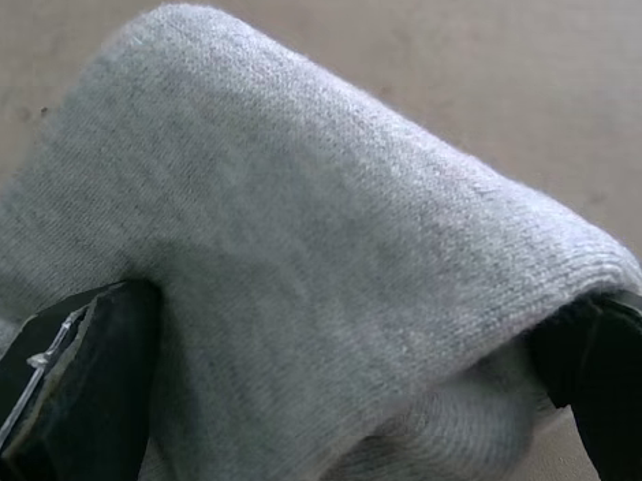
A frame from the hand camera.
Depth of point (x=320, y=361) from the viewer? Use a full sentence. Point (x=320, y=361) lies at roughly 75 millimetres from the camera.
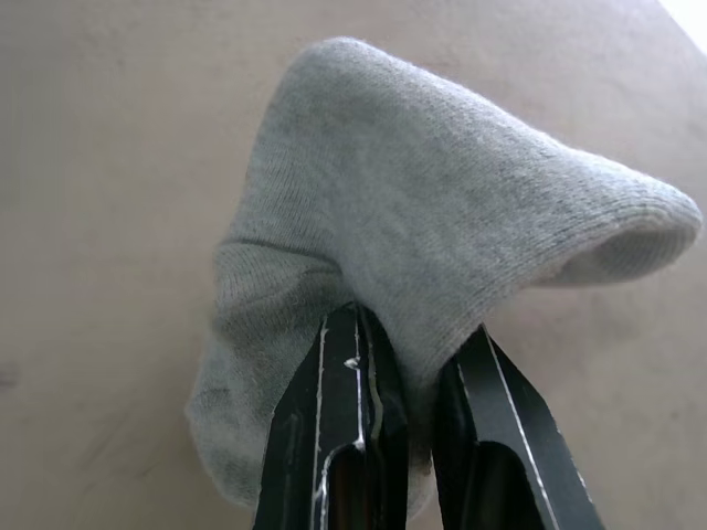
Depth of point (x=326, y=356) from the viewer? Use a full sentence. Point (x=326, y=356) lies at roughly 68 millimetres from the camera.
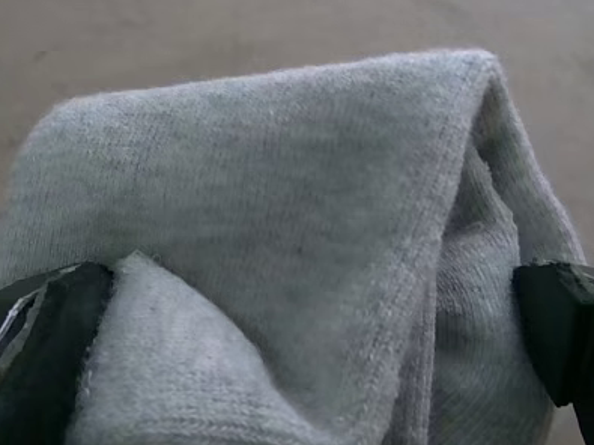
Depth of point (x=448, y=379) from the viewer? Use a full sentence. Point (x=448, y=379) lies at roughly 93 millimetres from the camera.
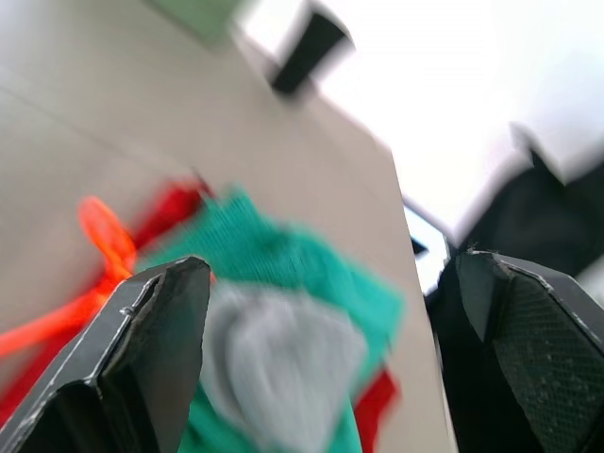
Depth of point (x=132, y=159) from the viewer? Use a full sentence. Point (x=132, y=159) lies at roughly 262 millimetres from the camera.
